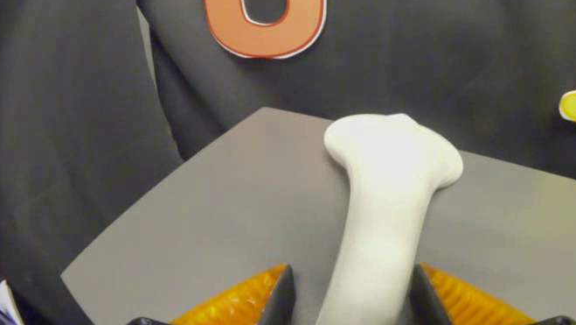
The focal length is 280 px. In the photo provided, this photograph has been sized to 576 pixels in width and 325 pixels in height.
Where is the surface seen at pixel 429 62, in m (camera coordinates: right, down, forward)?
(0.190, -0.163, 0.334)

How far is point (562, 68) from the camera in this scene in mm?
218

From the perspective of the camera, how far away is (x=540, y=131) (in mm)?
292

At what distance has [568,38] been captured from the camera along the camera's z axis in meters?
0.187

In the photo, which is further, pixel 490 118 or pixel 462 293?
pixel 490 118

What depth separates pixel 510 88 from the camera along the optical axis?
0.289m

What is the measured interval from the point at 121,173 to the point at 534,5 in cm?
85.1

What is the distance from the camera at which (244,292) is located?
11.0 centimetres

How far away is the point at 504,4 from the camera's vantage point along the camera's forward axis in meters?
0.221

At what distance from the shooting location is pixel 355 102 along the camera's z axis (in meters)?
0.437

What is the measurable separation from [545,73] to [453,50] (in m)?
0.142

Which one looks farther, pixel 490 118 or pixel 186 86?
pixel 186 86

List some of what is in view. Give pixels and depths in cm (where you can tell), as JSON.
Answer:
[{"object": "white garment steamer", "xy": [374, 253]}, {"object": "grey table", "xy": [210, 218]}, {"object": "black cloth wall", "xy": [454, 17], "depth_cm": 27.4}]

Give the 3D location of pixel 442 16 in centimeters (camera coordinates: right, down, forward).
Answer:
(18.9, -22.6, 28.2)

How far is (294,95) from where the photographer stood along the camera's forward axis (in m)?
0.491

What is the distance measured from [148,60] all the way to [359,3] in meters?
0.477

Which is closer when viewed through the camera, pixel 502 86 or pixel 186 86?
pixel 502 86

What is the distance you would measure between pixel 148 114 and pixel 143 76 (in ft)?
0.335
